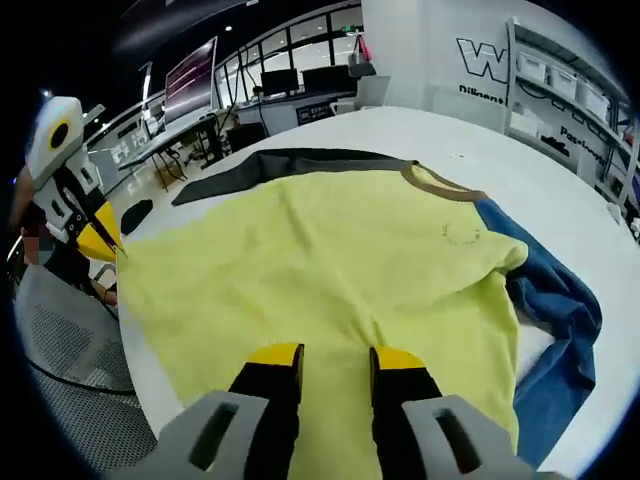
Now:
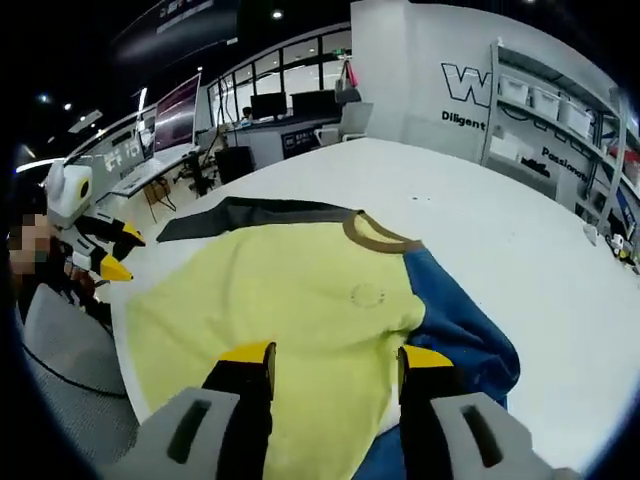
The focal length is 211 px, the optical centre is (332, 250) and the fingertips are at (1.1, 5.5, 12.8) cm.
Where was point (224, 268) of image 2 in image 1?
[271, 214]
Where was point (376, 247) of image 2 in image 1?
[443, 194]
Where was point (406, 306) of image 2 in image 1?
[508, 241]
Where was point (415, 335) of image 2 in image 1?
[514, 277]
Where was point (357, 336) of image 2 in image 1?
[460, 278]
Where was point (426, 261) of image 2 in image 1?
[497, 209]
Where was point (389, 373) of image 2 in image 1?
[508, 312]
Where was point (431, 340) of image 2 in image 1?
[528, 283]
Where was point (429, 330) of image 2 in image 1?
[529, 271]
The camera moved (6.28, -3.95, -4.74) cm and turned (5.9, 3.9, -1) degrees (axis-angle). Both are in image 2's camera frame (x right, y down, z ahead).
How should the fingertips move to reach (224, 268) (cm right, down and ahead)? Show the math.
In image 1: (271, 214)
Lens distortion: too large to triangulate
Estimated depth ≈ 27.2 cm
Right of the camera ≈ -15.4 cm
Down from the camera ≈ 2.6 cm
Offset = (right, down, depth) - fingertips = (-15.4, 2.6, 27.2) - (1.1, 5.5, 12.8) = (-16.5, -2.9, 14.4) cm
Would the fingertips close on that exact spot? no
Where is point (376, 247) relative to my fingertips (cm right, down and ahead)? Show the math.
In image 1: (443, 194)
Lens distortion: too large to triangulate
Estimated depth ≈ 29.4 cm
Right of the camera = (x - centre x) · depth / focal length = (376 - 332) · 29.4 / 211 = 6.1 cm
Down from the camera = (y - centre y) · depth / focal length = (247 - 250) · 29.4 / 211 = -0.4 cm
Offset = (right, down, depth) - fingertips = (6.1, -0.4, 29.4) - (1.1, 5.5, 12.8) = (5.0, -5.9, 16.6) cm
Would the fingertips close on that exact spot? no
